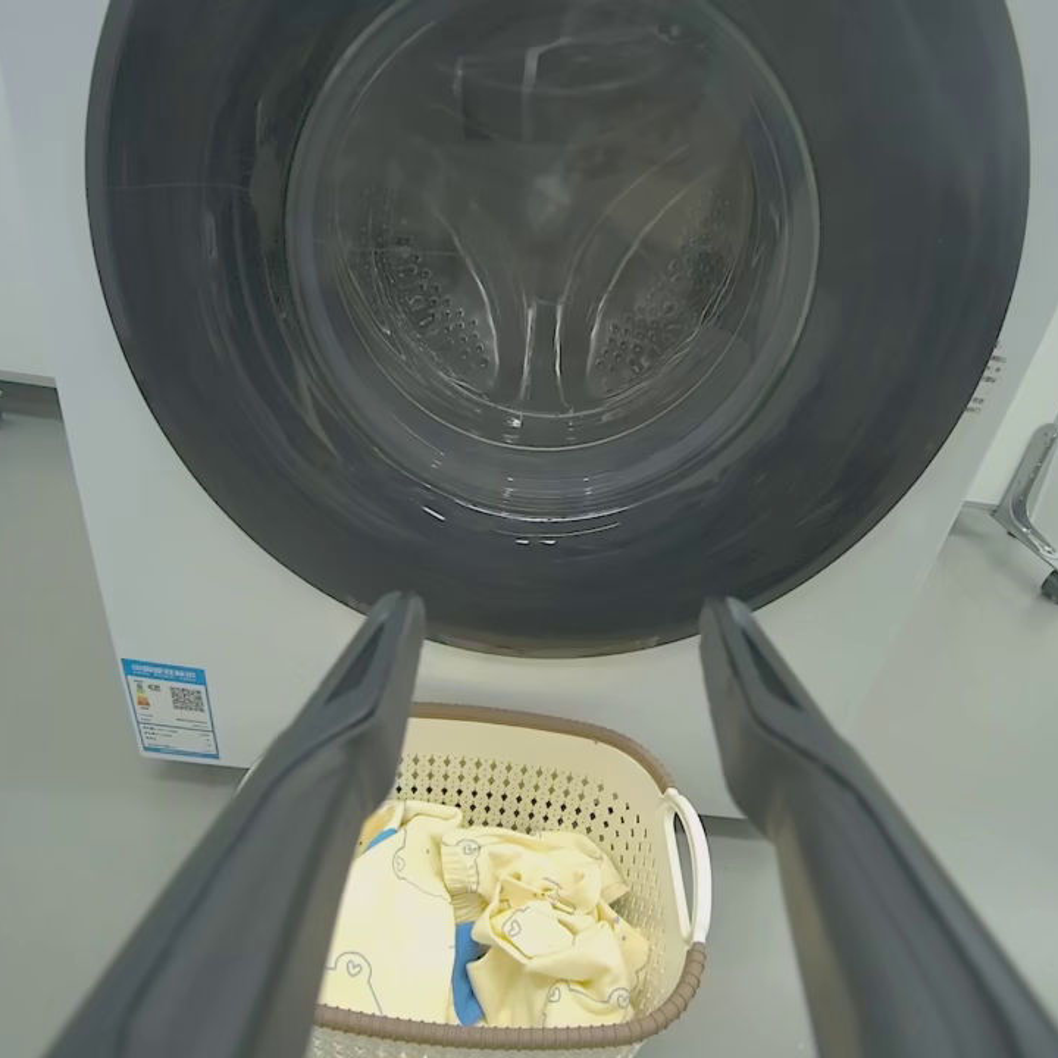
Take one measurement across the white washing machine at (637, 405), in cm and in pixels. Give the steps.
True size ~ 54.9 cm
Opposite edges: (63, 405), (967, 405)
Apparent size = 967 - 63 = 904 px
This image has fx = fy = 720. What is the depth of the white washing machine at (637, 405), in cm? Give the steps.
Depth = focal length * true size / apparent size = 720 * 54.9 / 904 = 43.7 cm
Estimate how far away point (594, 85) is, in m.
0.390
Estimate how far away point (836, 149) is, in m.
0.378
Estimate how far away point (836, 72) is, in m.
0.352
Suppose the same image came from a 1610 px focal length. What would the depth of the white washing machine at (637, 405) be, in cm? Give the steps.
Depth = focal length * true size / apparent size = 1610 * 54.9 / 904 = 97.8 cm
